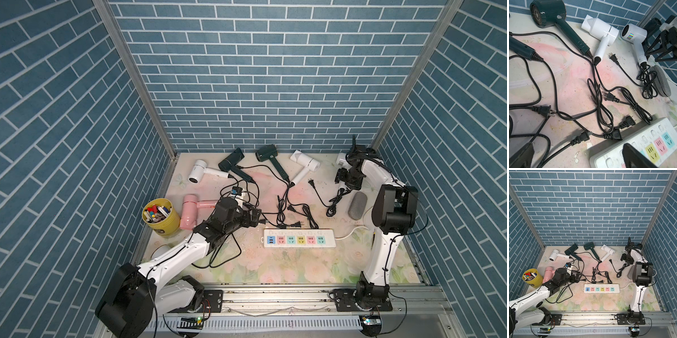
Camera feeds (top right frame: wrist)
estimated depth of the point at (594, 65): 341 mm.
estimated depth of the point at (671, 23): 373 mm.
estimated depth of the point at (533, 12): 305 mm.
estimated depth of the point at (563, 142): 191 mm.
